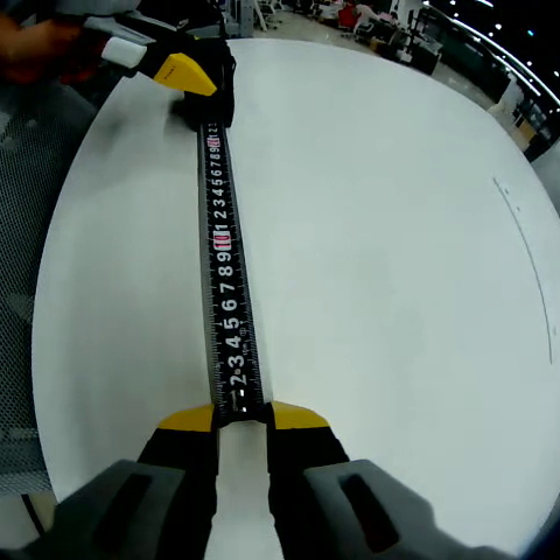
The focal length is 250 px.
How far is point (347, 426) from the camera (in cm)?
12.2
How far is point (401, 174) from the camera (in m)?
0.186
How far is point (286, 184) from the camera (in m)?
0.175
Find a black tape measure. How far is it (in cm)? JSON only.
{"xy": [229, 315], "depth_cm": 13.1}
